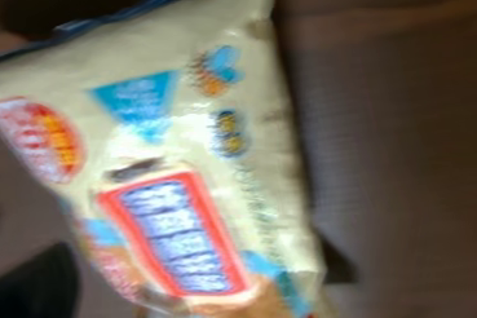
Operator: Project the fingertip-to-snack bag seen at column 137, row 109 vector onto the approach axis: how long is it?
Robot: About 2.8 inches.
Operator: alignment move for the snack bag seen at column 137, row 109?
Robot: Left 2.0 inches, up 0.3 inches.
